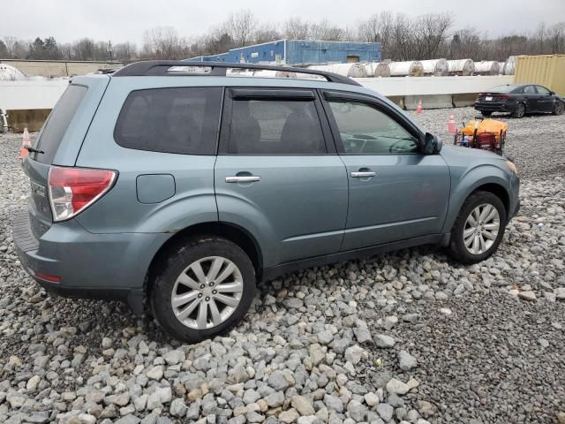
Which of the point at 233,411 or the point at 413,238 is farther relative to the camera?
the point at 413,238

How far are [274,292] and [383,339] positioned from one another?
1.12 meters

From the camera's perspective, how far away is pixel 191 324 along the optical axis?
126 inches

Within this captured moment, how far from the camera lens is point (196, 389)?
112 inches

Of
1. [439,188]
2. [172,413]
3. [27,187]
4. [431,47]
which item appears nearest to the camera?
[172,413]

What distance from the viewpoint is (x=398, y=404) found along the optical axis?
108 inches

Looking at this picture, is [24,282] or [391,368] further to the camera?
[24,282]

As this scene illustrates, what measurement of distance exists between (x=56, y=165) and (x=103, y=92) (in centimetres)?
55

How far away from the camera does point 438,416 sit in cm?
266

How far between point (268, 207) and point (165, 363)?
125 centimetres

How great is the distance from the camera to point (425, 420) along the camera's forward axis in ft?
8.61

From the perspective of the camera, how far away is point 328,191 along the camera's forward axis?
139 inches

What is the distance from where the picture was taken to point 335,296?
4020 millimetres

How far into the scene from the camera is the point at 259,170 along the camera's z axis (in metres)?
3.24

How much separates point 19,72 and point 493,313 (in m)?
29.7

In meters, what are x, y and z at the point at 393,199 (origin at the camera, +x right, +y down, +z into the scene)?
(0.91, -0.11, 3.88)

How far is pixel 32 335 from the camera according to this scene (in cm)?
349

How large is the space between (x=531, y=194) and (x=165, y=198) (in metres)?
6.18

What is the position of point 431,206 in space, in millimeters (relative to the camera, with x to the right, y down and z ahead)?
(1310, -51, 4141)

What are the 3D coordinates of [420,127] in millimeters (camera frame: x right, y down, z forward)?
(1225, -747, 4168)

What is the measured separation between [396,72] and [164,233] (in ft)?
119

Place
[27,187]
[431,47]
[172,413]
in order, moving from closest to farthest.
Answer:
[172,413], [27,187], [431,47]
